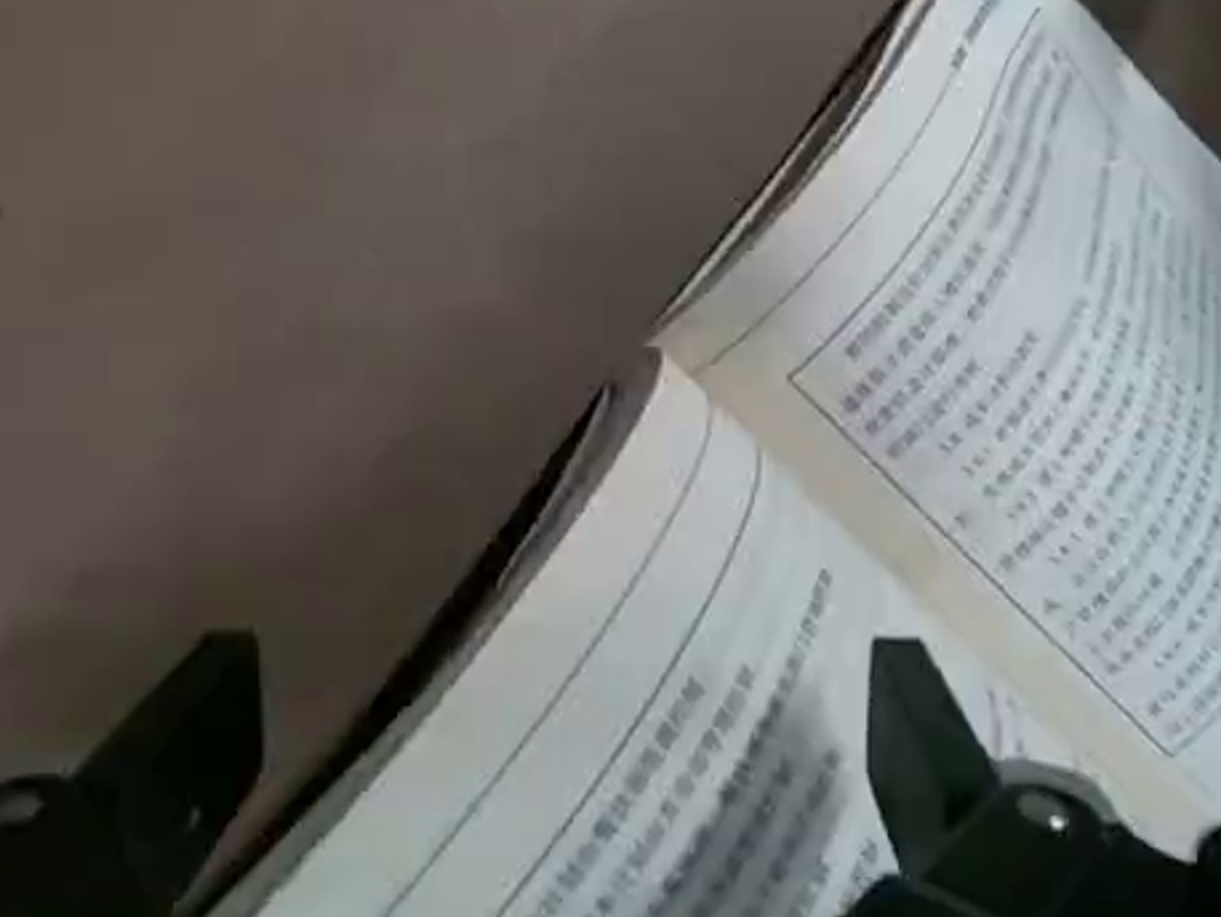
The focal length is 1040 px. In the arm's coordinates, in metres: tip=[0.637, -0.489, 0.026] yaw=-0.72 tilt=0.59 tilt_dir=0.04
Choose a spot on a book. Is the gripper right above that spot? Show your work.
Book: pixel (974, 398)
Going straight down, the gripper lands at: (571, 653)
Error right in the image ≈ 0.082 m
Error up in the image ≈ 0.045 m
Image right, in the arm's axes = (cos(yaw), sin(yaw)) = (cos(-0.72), sin(-0.72)) = (0.752, -0.659)
Image up, in the arm's axes = (-sin(yaw), cos(yaw)) = (0.659, 0.752)
Move = error right * image right + error up * image up = 0.082 * (0.752, -0.659) + 0.045 * (0.659, 0.752) = (0.091, -0.020) m
New position = tip + move = (0.637, -0.489) + (0.091, -0.020) = (0.728, -0.509) m
Length of the move = sqrt(0.091^2 + (-0.020)^2) = 0.093 m
Lined up (within 0.02 m)? 0.093 >= 0.02, so no
